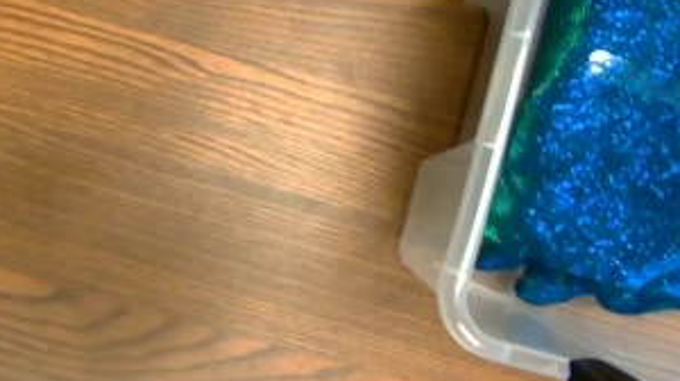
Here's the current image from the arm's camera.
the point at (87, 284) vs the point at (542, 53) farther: point at (87, 284)
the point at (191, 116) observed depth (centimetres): 44
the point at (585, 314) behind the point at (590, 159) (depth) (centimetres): 12
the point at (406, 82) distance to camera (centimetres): 47
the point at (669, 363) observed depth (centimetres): 50
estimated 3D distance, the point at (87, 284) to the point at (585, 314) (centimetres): 30
